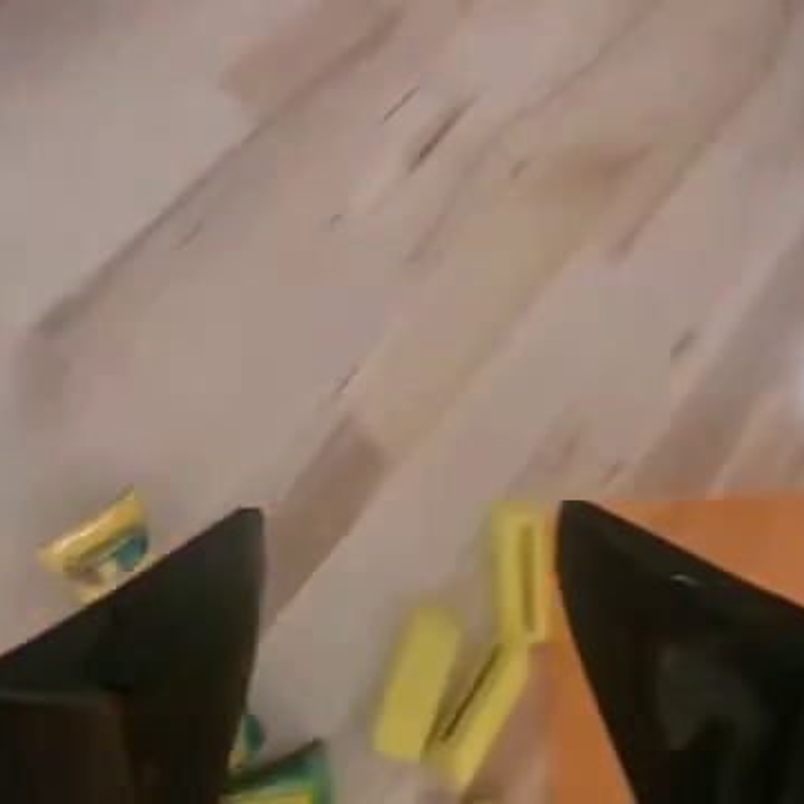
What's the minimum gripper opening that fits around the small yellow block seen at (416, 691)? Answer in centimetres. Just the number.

2.4

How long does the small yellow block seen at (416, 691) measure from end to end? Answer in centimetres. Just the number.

5.6

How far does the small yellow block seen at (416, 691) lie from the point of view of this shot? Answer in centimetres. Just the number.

27.1

